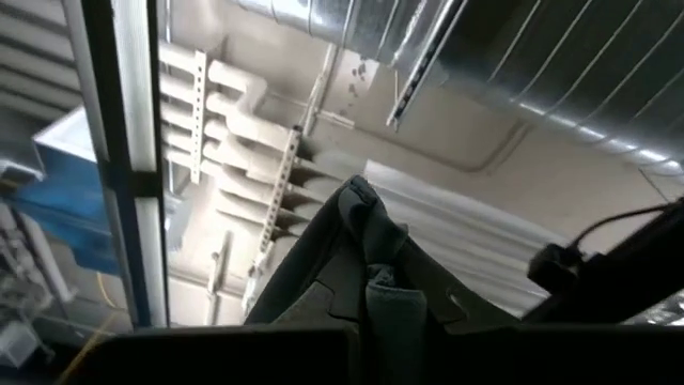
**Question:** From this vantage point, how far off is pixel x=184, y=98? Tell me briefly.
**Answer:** About 1.28 meters.

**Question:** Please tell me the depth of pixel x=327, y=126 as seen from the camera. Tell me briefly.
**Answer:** It's about 1.35 meters away.

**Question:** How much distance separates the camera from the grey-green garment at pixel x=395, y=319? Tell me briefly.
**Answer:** Somewhere near 0.07 meters.

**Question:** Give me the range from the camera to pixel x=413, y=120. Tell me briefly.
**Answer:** I'd say 1.26 meters.

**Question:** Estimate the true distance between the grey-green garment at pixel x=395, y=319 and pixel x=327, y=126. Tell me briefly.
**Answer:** Estimated: 1.32 meters.

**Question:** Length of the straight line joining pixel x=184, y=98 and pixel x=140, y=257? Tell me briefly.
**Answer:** About 0.59 meters.

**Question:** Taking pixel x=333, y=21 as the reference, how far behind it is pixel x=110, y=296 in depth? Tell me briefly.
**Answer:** Around 1.30 meters deeper.

